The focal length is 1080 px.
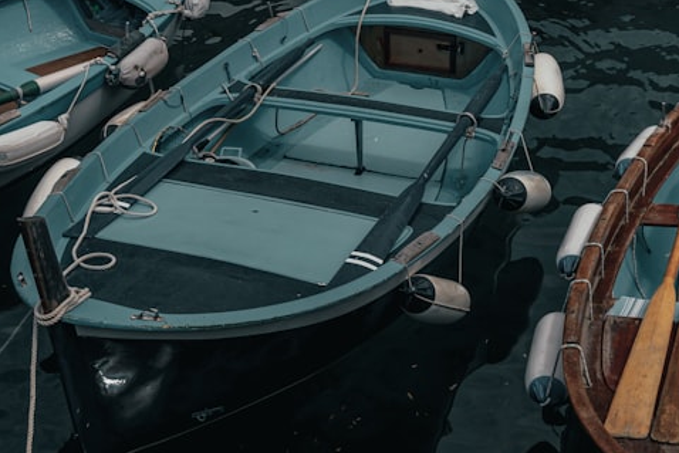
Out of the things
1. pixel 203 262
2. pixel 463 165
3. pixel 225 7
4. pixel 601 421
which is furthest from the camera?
pixel 225 7

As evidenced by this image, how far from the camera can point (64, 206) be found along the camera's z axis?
33.6 feet

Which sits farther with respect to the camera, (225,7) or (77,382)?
(225,7)

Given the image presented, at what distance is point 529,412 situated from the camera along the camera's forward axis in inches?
424

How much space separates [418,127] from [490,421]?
3.36m

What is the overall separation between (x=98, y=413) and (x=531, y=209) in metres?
5.13

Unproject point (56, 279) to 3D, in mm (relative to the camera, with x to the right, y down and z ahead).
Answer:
(-2220, 413, 8355)

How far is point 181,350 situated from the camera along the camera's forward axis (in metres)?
8.86

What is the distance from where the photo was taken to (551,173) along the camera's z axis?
47.6 ft

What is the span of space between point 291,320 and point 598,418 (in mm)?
2542

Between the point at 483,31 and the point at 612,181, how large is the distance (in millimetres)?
2558

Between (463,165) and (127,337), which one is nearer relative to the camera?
(127,337)

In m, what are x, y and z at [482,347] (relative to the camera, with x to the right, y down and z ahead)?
(1.48, 1.26, 11.53)

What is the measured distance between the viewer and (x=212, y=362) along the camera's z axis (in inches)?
358

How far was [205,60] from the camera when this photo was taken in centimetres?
1741

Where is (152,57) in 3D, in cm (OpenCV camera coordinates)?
(-246, -223, 1406)

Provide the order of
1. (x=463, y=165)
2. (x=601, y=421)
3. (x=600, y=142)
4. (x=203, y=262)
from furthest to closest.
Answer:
1. (x=600, y=142)
2. (x=463, y=165)
3. (x=203, y=262)
4. (x=601, y=421)

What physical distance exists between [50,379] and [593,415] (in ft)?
19.2

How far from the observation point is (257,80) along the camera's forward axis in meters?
12.8

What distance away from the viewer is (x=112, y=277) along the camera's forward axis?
31.0 feet

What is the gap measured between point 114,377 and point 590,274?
4.01 m

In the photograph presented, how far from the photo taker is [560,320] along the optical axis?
941cm

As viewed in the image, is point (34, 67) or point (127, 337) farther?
point (34, 67)
